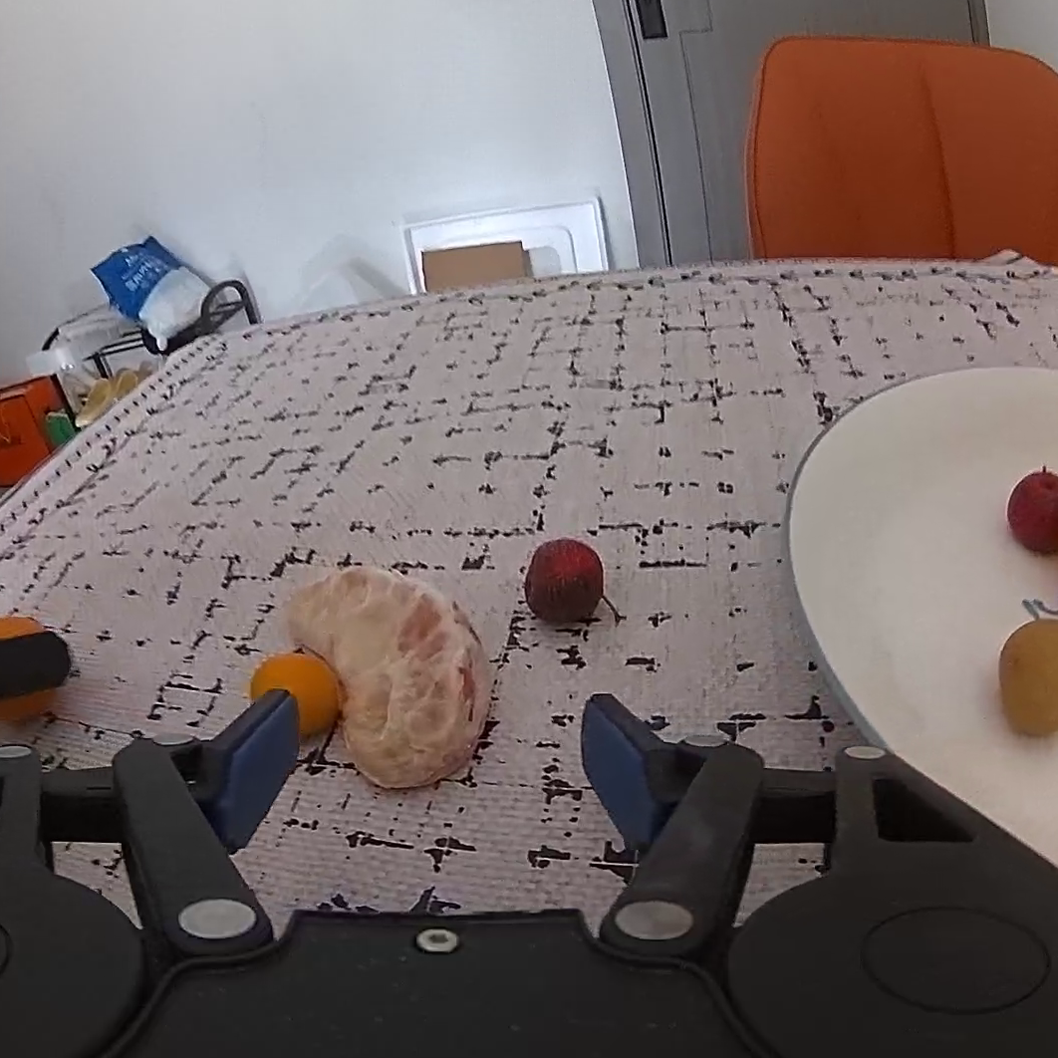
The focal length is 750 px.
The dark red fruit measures 0.023 metres across.
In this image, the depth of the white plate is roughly 0.192 metres.
